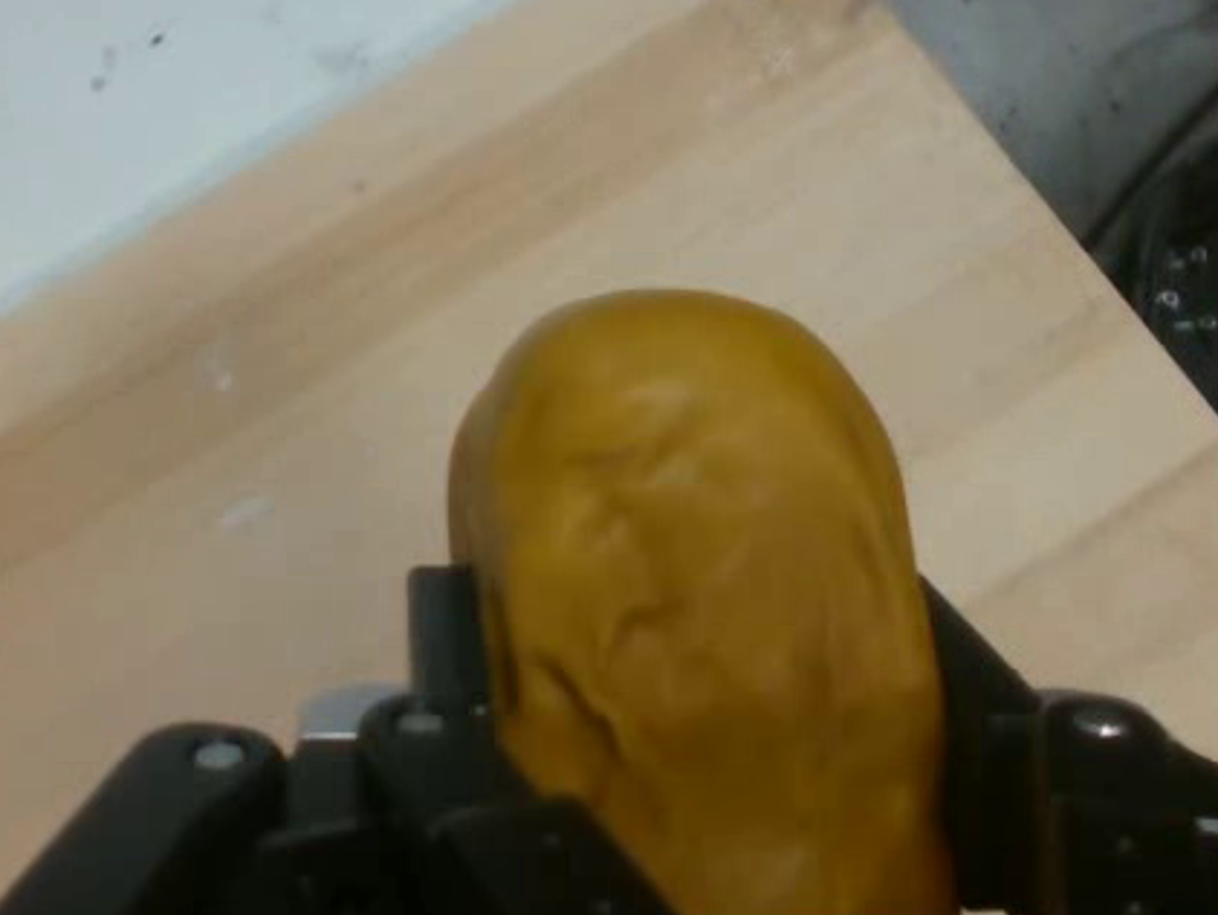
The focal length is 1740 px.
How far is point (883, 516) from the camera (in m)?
0.158
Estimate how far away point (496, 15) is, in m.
0.342
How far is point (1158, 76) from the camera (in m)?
0.969
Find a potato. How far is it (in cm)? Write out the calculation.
Pixel: (701, 592)
Endpoints: (491, 665), (920, 583)
Size in pixels = √((920 − 491)² + (665 − 583)²) = 437 px
Real size ≈ 3.9 cm
Distance from the camera = focal length × real size ÷ size in pixels = 1740 × 3.9 ÷ 437 = 15.5 cm
